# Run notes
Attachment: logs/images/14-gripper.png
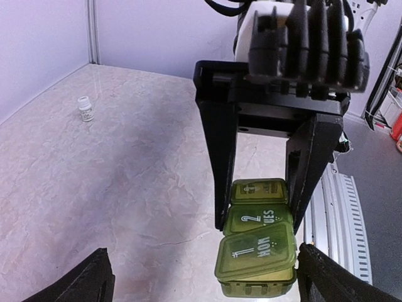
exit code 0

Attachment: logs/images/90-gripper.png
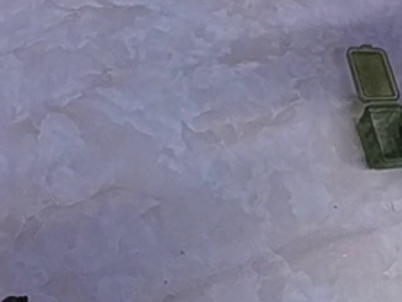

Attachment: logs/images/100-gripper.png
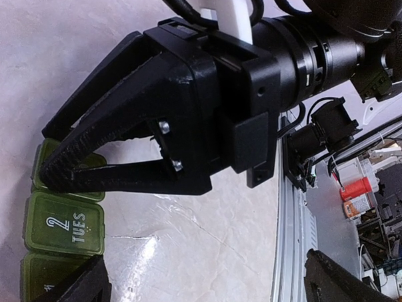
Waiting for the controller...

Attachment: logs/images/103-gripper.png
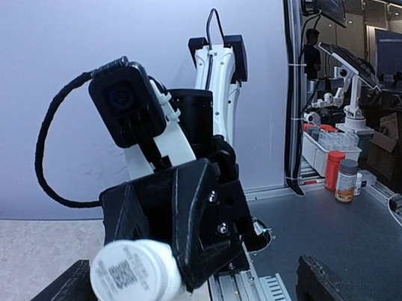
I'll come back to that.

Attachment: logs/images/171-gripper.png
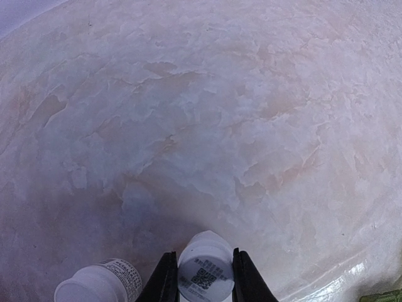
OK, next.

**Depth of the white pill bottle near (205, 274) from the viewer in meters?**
Approximately 0.077 meters

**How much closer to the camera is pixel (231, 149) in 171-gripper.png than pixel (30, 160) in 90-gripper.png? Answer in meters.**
0.103 meters

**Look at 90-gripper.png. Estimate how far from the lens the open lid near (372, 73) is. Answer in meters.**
Approximately 0.321 meters

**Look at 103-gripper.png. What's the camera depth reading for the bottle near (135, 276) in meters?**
Approximately 0.076 meters

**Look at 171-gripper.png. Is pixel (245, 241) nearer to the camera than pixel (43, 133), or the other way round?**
Pixel (245, 241)

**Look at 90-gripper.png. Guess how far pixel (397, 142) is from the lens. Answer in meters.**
Approximately 0.289 meters

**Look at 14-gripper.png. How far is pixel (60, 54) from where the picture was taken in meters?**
Approximately 0.579 meters

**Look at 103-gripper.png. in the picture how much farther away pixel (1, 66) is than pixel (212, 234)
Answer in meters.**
Approximately 0.408 meters

